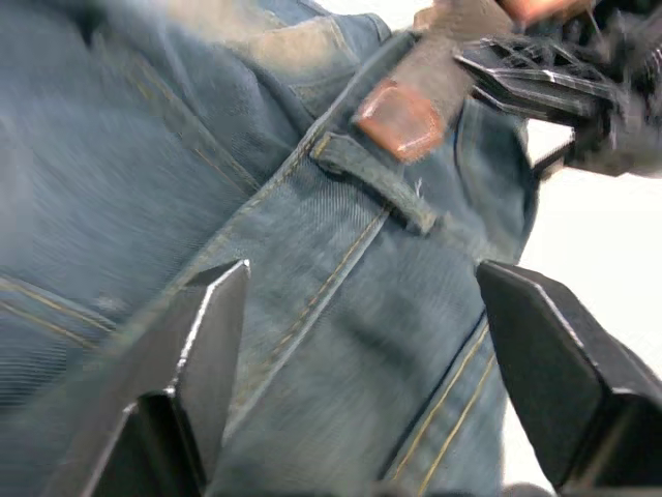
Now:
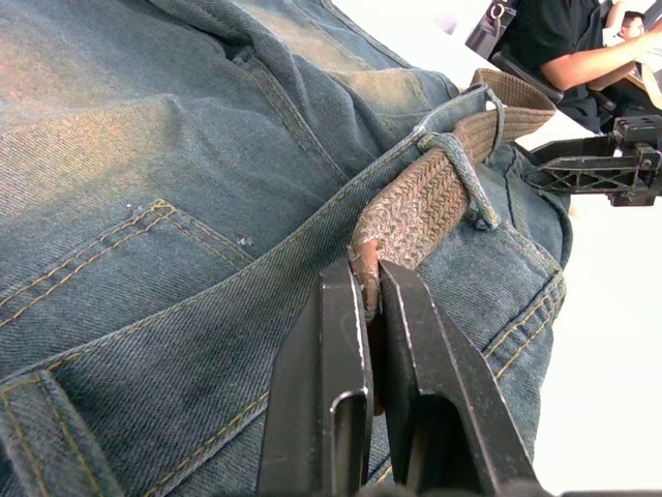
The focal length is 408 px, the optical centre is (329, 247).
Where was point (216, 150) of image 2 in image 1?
[49, 182]
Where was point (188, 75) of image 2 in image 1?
[11, 74]
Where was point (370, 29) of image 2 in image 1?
out of view
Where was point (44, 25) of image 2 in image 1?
out of view
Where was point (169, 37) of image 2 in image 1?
out of view
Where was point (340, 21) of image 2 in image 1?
out of view
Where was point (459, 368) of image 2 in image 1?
on the gripper
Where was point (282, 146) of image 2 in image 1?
[151, 157]
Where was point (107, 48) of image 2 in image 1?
out of view
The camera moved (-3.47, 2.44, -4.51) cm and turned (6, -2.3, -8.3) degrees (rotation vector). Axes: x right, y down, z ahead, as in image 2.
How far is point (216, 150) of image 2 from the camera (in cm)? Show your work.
In image 1: (49, 182)
Lens distortion: small
Corrected for the turn = (49, 182) rotated by (-6, 2.3, 8.3) degrees = (85, 189)
Disparity in x = 85 - 216 = -131 px
Pixels from centre = 85 - 329 = -244 px
Depth = (focal length * move right - pixels from centre * move ahead) / disparity = (408 * (-3.47) - (-244) * (-4.51)) / (-131) = (-1415.76 - 1100.44) / (-131) = -2516.2 / (-131) = 19.2 cm
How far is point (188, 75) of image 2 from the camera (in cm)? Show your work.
In image 1: (11, 74)
Lens distortion: small
Corrected for the turn = (11, 74) rotated by (-6, 2.3, 8.3) degrees = (72, 87)
Disparity in x = 72 - 188 = -116 px
Pixels from centre = 72 - 329 = -257 px
Depth = (focal length * move right - pixels from centre * move ahead) / disparity = (408 * (-3.47) - (-257) * (-4.51)) / (-116) = (-1415.76 - 1159.07) / (-116) = -2574.83 / (-116) = 22.2 cm
